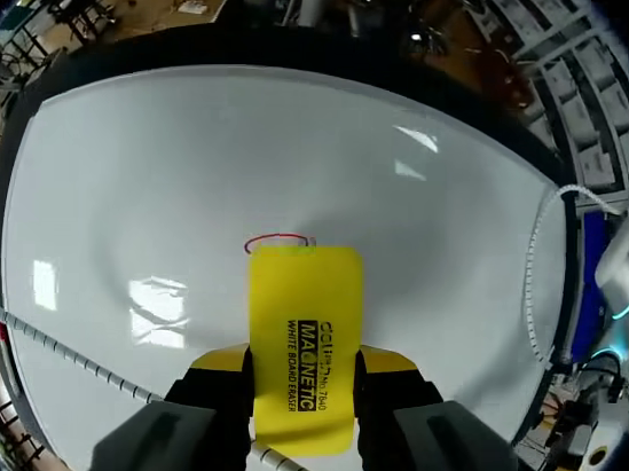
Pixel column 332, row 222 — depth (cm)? Estimated at 17.9 centimetres.
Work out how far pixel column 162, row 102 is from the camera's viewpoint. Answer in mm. The camera is 159 millimetres from pixel column 162, row 102.
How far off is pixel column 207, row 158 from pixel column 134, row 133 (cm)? About 8.2 centimetres apart.
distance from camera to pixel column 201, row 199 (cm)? It's roughly 16.2 centimetres from the lens.
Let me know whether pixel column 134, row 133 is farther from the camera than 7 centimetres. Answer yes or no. Yes
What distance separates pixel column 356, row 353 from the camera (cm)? Approximately 9.3 centimetres.
